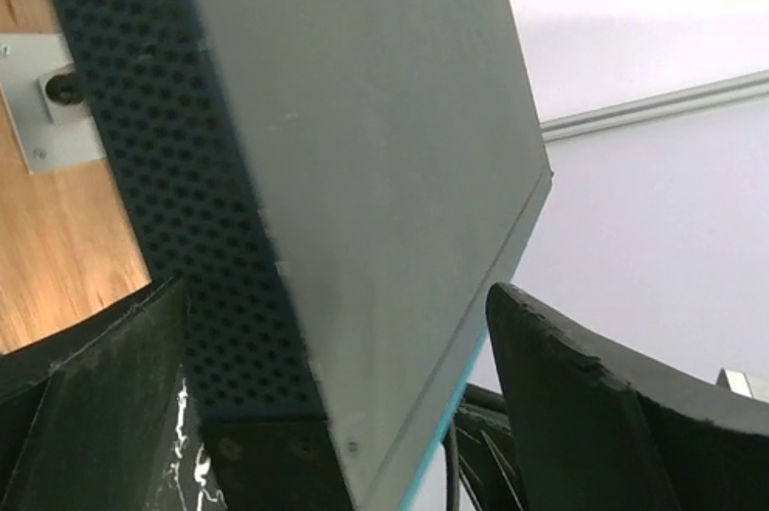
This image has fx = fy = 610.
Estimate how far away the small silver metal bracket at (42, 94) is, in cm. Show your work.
True span ≈ 10.0 cm
Opposite edges: (21, 34), (67, 165)
Span in pixels = √((67 - 21)² + (165 - 34)²) = 139 px
Distance from the camera = focal length × true span / span in pixels = 610 × 10.0 / 139 = 43.9 cm
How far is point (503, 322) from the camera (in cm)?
13.6
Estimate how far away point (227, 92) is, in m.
0.134
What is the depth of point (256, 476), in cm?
16.1
